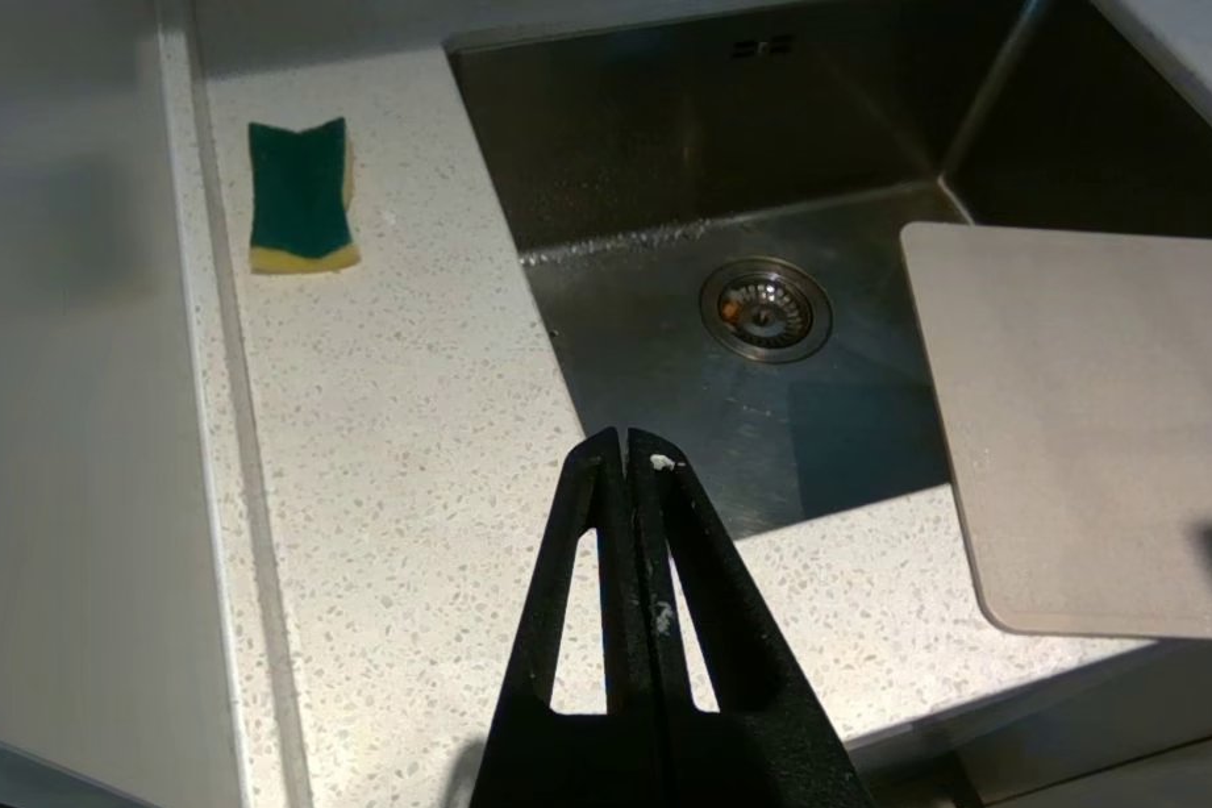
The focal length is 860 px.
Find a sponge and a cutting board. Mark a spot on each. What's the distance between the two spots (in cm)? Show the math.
Sponge: pixel (299, 159), depth: about 47.1 cm
Cutting board: pixel (1165, 370), depth: about 46.9 cm
Difference across the image: about 49.3 cm
Depth difference = 47.1 - 46.9 = 0.2 cm
Total distance = sqrt(difference across the image^2 + depth difference^2) = sqrt(49.3^2 + 0.2^2) = 49.3 cm
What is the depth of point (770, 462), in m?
0.672
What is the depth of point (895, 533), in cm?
41.1
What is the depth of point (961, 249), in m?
0.496
